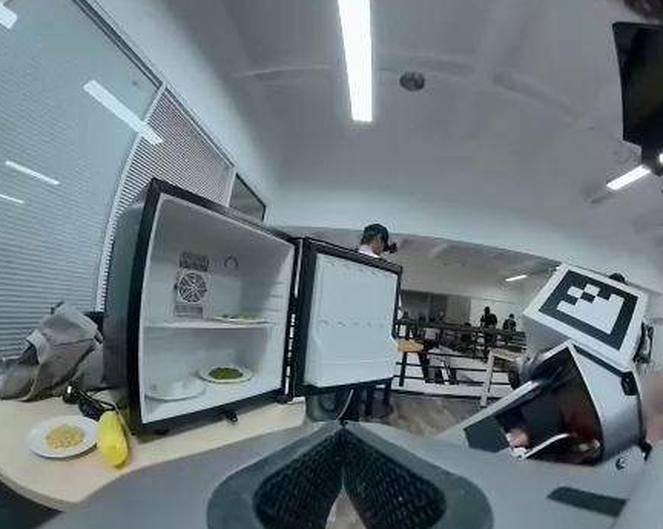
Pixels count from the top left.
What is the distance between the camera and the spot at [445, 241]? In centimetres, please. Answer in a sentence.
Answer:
The spot at [445, 241] appears at a camera distance of 293.6 centimetres.
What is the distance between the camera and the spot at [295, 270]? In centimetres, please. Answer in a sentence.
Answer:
The spot at [295, 270] appears at a camera distance of 66.5 centimetres.
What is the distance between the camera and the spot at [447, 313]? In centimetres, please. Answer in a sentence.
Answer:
The spot at [447, 313] appears at a camera distance of 435.1 centimetres.
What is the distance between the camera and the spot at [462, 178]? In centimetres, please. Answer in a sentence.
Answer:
The spot at [462, 178] appears at a camera distance of 290.1 centimetres.
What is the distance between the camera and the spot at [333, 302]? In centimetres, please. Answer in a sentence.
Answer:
The spot at [333, 302] appears at a camera distance of 69.1 centimetres.
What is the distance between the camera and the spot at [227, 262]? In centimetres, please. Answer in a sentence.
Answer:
The spot at [227, 262] appears at a camera distance of 71.7 centimetres.
